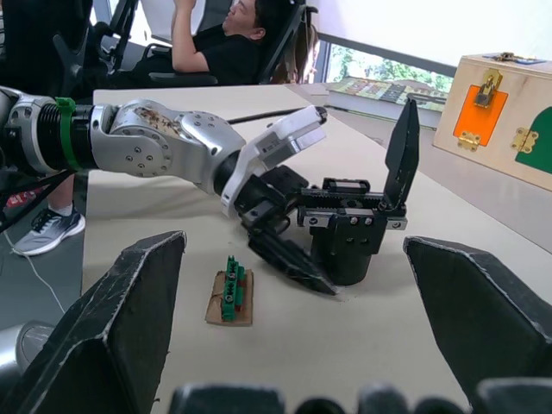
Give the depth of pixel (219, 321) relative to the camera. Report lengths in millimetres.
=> 223 mm
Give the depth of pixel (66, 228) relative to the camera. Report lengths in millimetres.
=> 1323 mm
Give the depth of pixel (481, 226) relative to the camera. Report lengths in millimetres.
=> 339 mm
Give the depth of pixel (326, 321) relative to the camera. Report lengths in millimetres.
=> 229 mm
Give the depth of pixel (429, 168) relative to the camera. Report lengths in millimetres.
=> 447 mm
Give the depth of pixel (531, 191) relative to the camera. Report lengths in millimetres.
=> 411 mm
